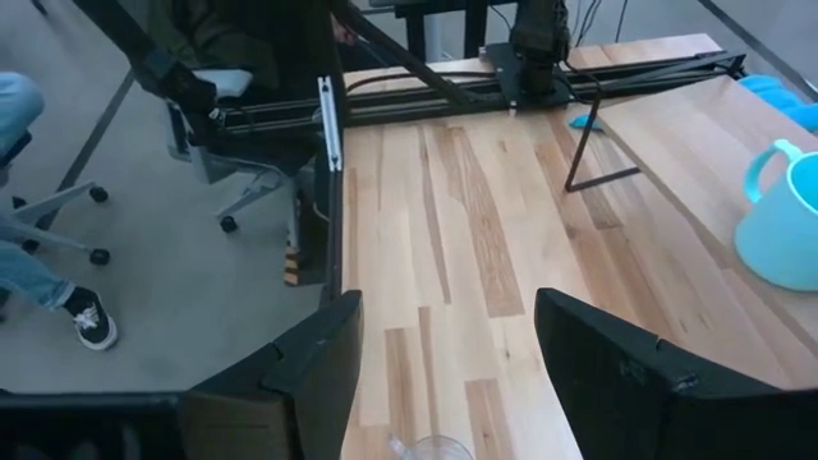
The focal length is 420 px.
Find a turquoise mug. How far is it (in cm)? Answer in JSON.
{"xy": [776, 231], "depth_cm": 32.9}
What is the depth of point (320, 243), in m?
1.625
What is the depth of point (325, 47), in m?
0.642
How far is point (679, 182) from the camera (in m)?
0.438
